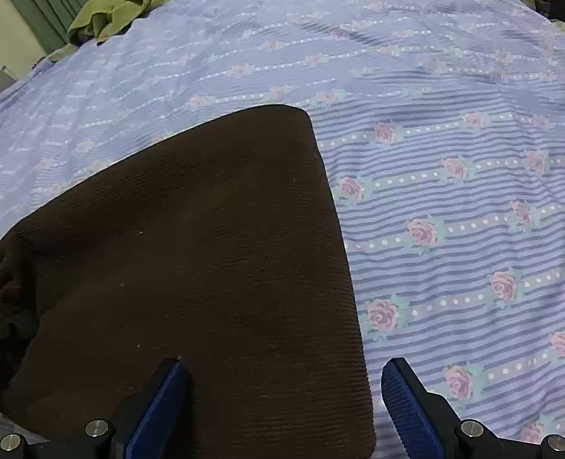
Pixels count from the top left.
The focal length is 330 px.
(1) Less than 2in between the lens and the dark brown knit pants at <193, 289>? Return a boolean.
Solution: False
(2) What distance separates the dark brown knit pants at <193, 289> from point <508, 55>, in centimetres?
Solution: 46.4cm
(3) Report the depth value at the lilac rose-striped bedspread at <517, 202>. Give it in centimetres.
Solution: 19.7cm
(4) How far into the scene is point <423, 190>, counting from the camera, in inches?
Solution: 8.6in
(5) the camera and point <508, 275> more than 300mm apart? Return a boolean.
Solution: False
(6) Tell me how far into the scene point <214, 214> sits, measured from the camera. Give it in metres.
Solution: 0.157m
